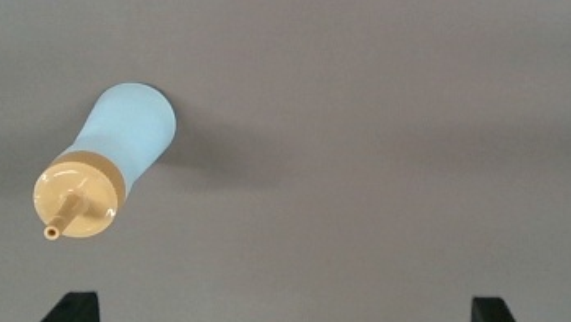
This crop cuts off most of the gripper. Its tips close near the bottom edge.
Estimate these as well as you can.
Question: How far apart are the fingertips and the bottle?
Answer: About 0.269 m

